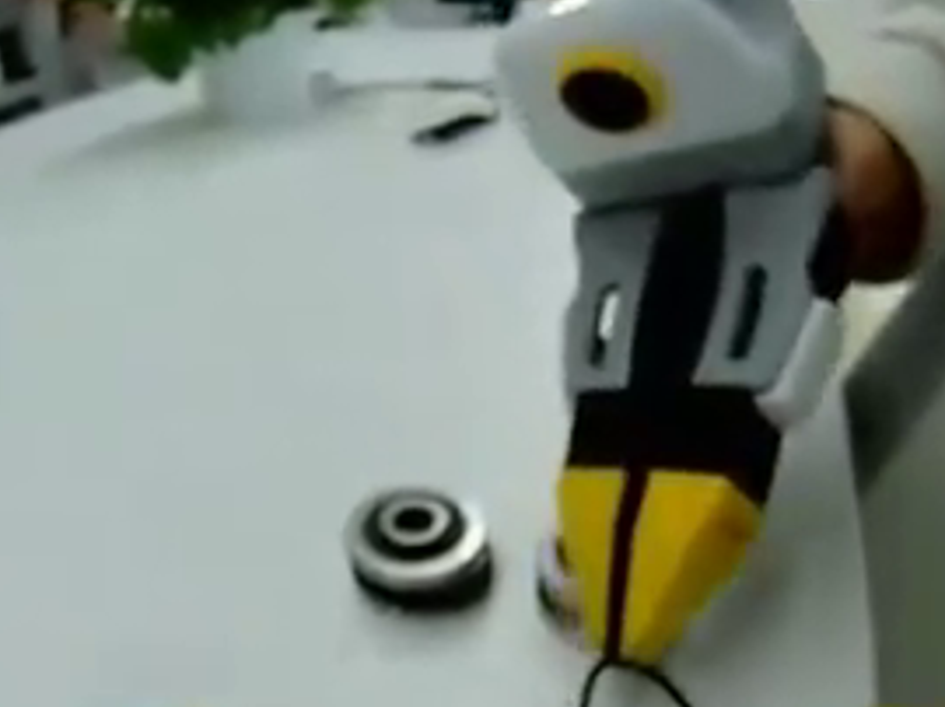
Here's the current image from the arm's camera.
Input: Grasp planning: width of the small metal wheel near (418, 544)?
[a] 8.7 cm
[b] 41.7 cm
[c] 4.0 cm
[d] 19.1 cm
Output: [c] 4.0 cm
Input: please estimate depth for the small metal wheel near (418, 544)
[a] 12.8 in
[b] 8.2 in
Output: [b] 8.2 in
